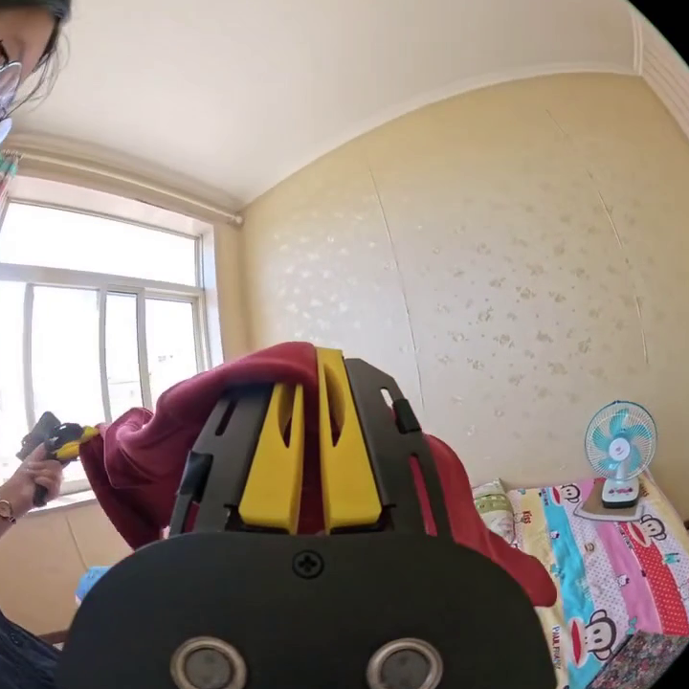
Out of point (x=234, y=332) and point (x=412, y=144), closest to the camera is point (x=412, y=144).
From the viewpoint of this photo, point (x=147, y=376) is 1.60 m away.
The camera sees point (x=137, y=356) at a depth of 1.56 m.
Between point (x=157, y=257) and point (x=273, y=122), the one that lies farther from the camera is point (x=157, y=257).
